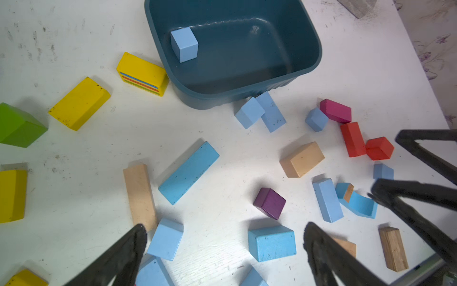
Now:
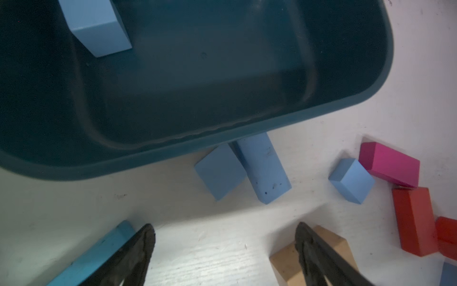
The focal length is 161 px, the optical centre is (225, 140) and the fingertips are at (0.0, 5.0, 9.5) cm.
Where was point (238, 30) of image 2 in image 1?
[246, 45]
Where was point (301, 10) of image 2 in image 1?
[279, 34]
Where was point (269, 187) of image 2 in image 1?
[275, 122]
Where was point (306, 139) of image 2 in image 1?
[290, 100]
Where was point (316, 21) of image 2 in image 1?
[287, 39]
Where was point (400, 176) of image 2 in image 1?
[342, 115]
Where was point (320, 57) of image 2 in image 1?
[291, 57]
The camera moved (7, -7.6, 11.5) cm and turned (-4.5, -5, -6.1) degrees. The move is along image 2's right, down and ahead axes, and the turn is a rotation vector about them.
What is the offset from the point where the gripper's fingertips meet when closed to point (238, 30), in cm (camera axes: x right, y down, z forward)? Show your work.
In image 1: (246, 45)
Lens distortion: small
Without the rotation = (246, 45) rotated by (4.5, 5, 6.1) degrees = (273, 29)
Shift in x = 273 - 238 = 35 px
Pixels from centre = 273 - 225 = 48 px
Depth = (focal length · move right - pixels from centre · move ahead) / shift = (161 · 7 - 48 · 11.5) / 35 = (1127 - 552) / 35 = 575 / 35 = 16.4 cm
Right of the camera ≈ 1.3 cm
Down from the camera ≈ -10.5 cm
From the fingertips = (right, down, depth) - fingertips = (1.3, -10.5, 16.4) - (0.0, 5.0, 9.5) = (1.3, -15.5, 6.9) cm
Between the fingers? no
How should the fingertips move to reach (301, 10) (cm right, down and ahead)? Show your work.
In image 1: (279, 34)
Lens distortion: small, but non-square pixels can throw off triangulation
Estimated depth ≈ 16.7 cm
Right of the camera ≈ 7.9 cm
Down from the camera ≈ -12.7 cm
From the fingertips = (right, down, depth) - fingertips = (7.9, -12.7, 16.7) - (0.0, 5.0, 9.5) = (7.9, -17.7, 7.2) cm
Between the fingers? no
